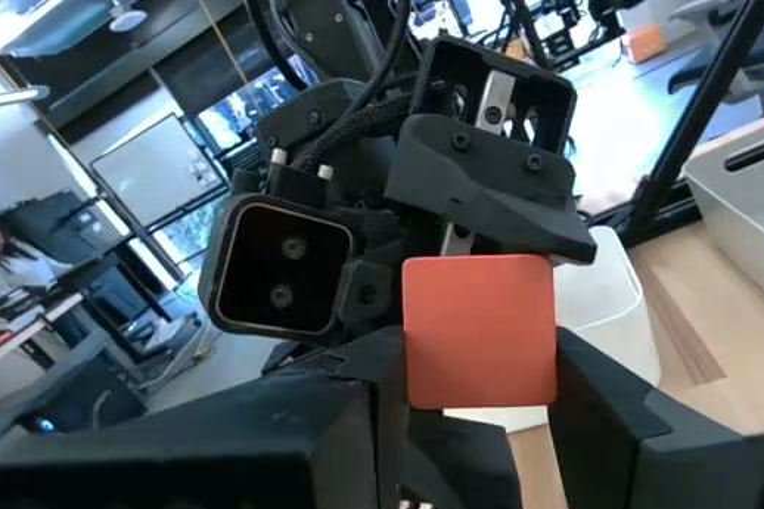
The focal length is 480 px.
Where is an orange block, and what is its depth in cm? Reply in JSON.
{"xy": [477, 297], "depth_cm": 9.5}
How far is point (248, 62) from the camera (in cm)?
424.2
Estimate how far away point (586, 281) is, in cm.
43.3
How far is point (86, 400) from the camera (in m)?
2.848
